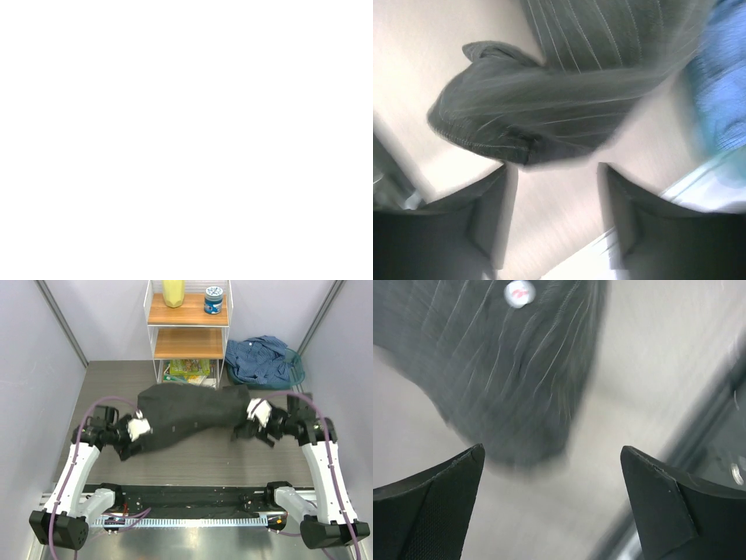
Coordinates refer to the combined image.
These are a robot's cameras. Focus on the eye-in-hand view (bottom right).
(1) So is the white button at (518,293) left of the fingers, or right of them?
Solution: left
(2) Estimate how much forward motion is left before the fingertips come level with the white button at (518,293). Report lengths in m.
Solution: 0.189
